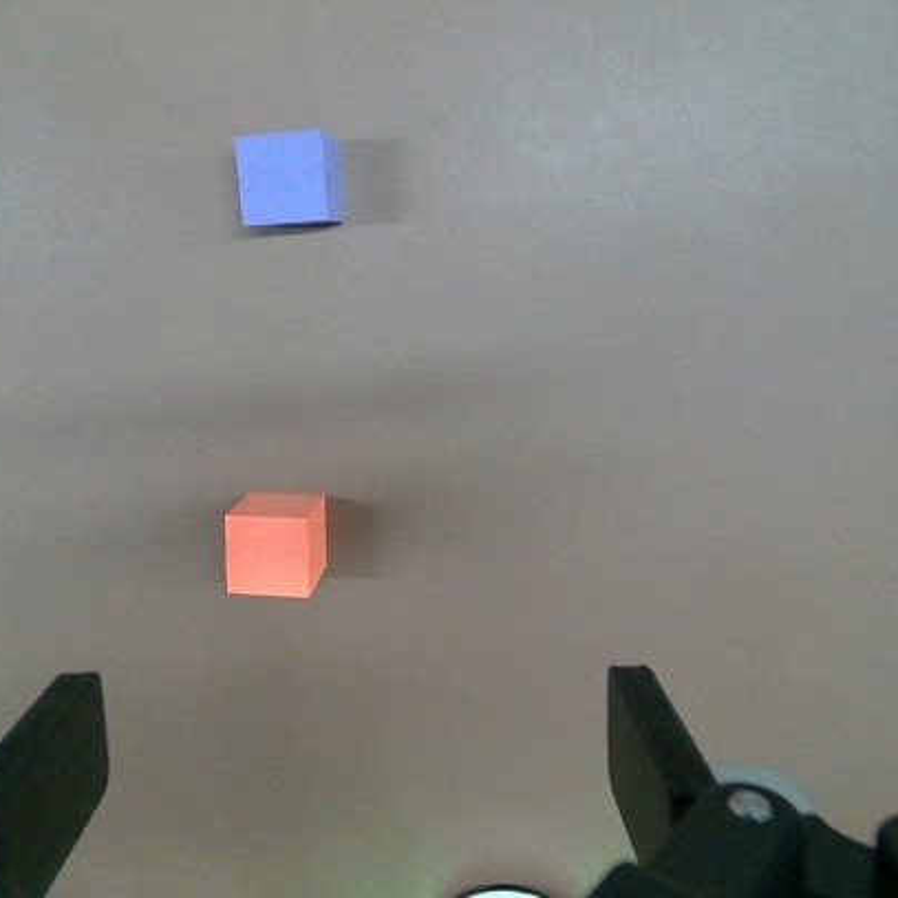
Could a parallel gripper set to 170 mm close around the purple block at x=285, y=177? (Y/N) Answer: Y
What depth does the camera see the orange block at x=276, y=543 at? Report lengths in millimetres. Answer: 619 mm
